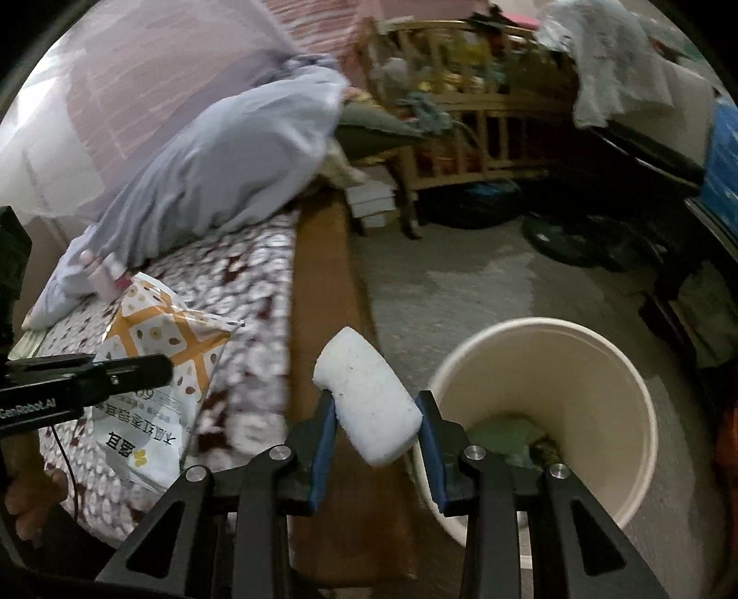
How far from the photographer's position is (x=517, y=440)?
0.410 metres

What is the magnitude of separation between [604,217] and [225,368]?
1.384m

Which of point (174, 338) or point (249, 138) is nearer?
point (174, 338)

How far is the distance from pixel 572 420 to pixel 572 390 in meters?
0.064

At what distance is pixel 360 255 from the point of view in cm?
106.3

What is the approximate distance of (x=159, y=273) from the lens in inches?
19.14

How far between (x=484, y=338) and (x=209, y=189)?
1.396ft

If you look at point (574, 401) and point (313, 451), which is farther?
point (574, 401)

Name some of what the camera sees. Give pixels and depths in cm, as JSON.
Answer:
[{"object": "bin", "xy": [600, 392], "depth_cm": 27.1}, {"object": "white foam block", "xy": [367, 399], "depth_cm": 10.4}]

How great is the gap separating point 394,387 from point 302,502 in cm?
5.6

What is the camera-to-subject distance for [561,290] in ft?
2.507

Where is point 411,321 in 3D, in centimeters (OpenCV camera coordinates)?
(11.7, -1.4, 82.3)

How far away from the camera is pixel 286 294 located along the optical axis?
10.63 inches

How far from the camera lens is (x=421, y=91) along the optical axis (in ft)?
2.150

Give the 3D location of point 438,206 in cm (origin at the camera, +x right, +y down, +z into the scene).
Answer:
(26.2, -46.7, 101.5)

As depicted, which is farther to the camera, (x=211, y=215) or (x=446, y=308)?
(x=446, y=308)

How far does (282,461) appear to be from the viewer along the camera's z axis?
0.234 ft

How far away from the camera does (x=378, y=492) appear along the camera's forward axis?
5.91 inches
